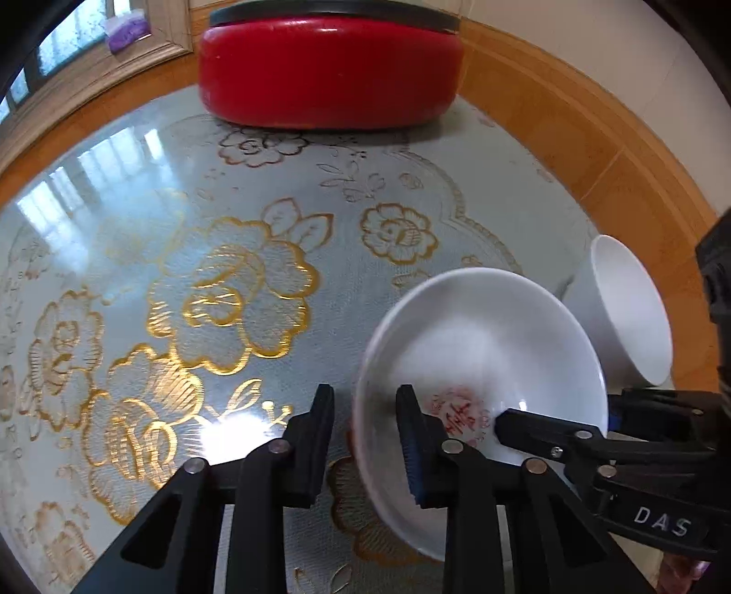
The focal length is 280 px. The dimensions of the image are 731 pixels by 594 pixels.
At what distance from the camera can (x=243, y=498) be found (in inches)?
2.11

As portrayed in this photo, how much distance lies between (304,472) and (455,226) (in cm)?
19.4

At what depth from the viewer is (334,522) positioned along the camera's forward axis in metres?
0.112

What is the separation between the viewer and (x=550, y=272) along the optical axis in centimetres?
19.9

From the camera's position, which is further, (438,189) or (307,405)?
(438,189)

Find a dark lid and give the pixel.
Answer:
(333, 11)

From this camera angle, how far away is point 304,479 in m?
0.067

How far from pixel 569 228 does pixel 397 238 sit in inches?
8.28

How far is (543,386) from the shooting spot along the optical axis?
122mm

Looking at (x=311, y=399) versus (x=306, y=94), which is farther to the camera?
(x=306, y=94)

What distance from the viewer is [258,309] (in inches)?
5.98

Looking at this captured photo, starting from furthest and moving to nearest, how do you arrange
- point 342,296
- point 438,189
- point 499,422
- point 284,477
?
1. point 438,189
2. point 342,296
3. point 499,422
4. point 284,477

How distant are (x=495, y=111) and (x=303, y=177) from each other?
1.183 m

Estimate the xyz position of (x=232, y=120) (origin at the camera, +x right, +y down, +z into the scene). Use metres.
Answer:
(-0.133, -0.201, 0.210)

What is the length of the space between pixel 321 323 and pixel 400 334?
0.056 meters

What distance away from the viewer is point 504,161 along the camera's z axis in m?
0.264

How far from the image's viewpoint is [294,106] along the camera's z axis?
18.9 cm

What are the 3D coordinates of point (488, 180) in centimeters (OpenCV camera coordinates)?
(12.5, -13.9, 23.8)
